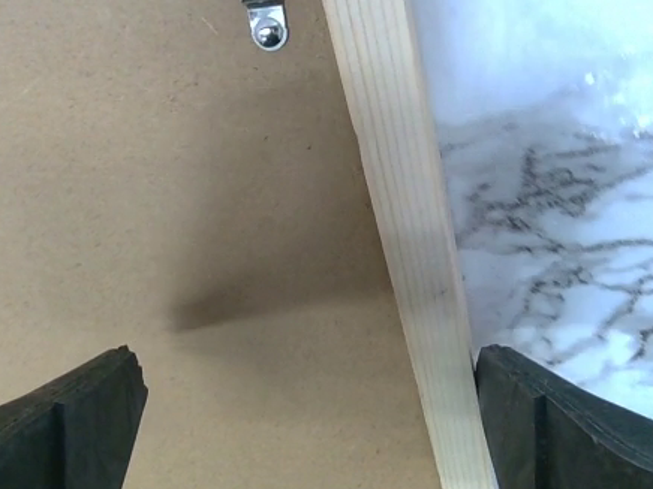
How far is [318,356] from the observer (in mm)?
165

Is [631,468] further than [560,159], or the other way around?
[560,159]

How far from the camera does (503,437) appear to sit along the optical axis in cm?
12.5

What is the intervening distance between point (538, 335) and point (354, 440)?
63 mm

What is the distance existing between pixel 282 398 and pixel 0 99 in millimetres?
109

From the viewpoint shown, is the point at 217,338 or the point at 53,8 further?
the point at 217,338

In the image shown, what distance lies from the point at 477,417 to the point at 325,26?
3.95 inches

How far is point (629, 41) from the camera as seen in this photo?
123mm

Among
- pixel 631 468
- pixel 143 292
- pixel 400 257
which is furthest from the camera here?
pixel 143 292

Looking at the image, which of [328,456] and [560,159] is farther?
[328,456]

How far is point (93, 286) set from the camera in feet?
0.551

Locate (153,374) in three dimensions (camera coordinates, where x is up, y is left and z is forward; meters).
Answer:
(-0.040, 0.053, 0.179)

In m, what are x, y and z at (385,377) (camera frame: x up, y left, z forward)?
(-0.038, -0.017, 0.164)

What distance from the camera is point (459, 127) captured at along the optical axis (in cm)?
13.7

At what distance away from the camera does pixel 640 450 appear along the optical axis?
78mm

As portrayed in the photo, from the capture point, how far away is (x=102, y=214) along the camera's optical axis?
6.18 inches

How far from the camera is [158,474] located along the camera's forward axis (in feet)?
0.650

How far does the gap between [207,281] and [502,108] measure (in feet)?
0.286

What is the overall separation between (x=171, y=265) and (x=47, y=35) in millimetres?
62

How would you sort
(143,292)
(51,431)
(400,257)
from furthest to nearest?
(143,292) → (400,257) → (51,431)

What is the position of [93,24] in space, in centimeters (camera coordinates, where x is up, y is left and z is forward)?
(5.0, 5.3, 13.6)

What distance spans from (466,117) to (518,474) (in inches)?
3.09

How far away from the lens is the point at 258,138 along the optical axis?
14.1 cm
